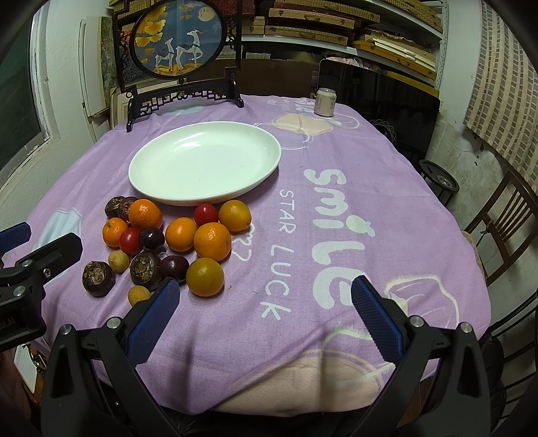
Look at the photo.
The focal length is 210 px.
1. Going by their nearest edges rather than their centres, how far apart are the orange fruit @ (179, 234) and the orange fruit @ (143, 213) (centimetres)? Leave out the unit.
2
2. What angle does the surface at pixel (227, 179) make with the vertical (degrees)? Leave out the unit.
87
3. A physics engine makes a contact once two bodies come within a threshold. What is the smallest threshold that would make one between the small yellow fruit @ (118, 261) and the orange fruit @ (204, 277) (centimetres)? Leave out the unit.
8
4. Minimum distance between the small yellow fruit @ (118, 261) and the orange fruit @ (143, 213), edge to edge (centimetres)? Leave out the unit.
3
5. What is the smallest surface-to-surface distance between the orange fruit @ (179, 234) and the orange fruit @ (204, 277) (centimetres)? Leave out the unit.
3
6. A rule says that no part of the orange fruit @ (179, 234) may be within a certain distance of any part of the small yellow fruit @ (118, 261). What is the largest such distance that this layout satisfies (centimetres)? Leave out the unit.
5
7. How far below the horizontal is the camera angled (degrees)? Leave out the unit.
44
